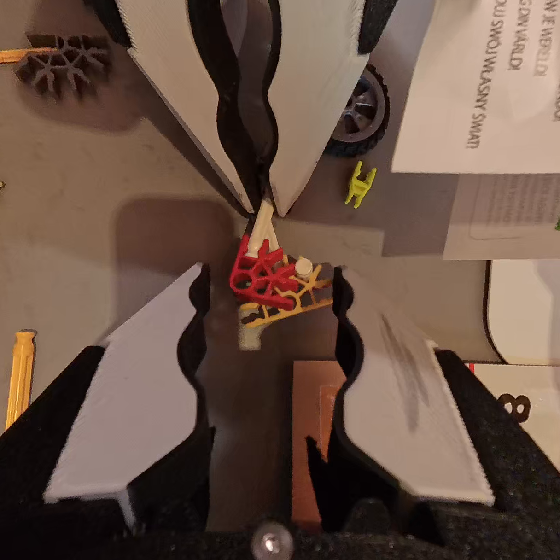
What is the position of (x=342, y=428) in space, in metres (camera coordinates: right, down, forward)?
(0.012, 0.030, 0.071)

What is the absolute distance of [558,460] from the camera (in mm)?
173

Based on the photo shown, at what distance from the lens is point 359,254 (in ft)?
0.57

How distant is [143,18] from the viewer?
0.320ft

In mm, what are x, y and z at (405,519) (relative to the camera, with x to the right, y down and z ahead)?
(22, 43, 62)

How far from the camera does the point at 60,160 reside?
5.92 inches

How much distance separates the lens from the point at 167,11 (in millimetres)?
95

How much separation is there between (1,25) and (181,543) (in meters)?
0.20

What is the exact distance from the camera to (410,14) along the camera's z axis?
196 millimetres

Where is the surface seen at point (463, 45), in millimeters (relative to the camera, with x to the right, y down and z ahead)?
(30, -37, 64)

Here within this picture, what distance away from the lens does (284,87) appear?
103 mm

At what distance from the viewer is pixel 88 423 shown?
70 millimetres

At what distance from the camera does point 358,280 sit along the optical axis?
12.4 centimetres

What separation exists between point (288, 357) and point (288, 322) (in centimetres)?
1.5

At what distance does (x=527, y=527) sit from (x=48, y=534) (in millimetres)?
73
